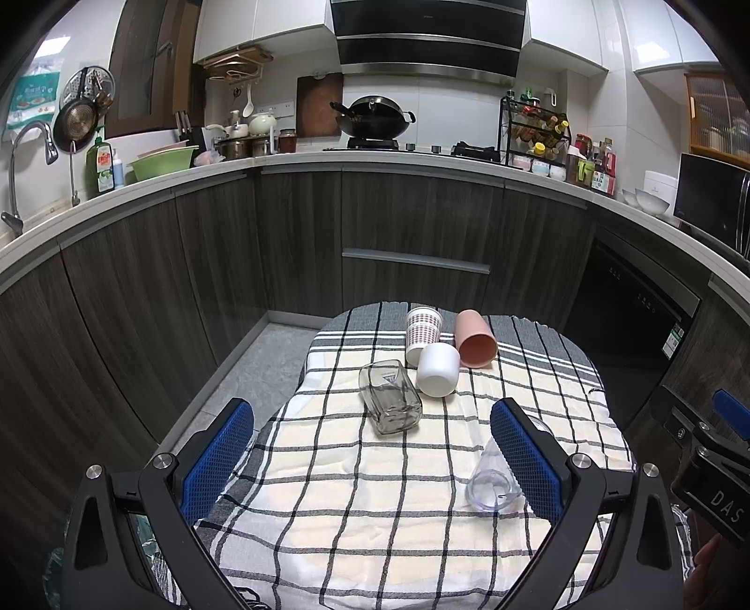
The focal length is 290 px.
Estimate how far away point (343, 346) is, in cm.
54.8
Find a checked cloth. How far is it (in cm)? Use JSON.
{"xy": [375, 516], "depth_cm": 27.6}
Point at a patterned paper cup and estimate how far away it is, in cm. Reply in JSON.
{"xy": [422, 331], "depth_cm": 50.0}
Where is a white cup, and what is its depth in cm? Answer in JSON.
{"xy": [438, 369], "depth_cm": 41.9}
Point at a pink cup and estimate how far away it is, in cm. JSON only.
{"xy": [475, 337], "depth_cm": 51.3}
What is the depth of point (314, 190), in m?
1.034
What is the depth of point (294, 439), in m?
0.365
